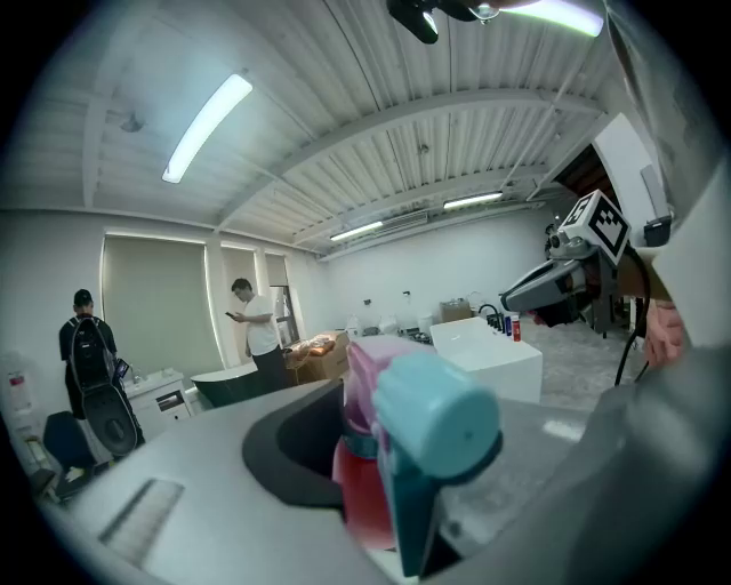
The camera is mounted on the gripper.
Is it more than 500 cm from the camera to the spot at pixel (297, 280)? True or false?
False
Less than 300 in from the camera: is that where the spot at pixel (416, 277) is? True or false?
True
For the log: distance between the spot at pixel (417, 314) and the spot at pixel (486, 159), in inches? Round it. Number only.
138
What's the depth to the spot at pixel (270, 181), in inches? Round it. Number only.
64
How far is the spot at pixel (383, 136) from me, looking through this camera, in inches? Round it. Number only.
60
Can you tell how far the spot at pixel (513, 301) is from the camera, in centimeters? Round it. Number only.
17
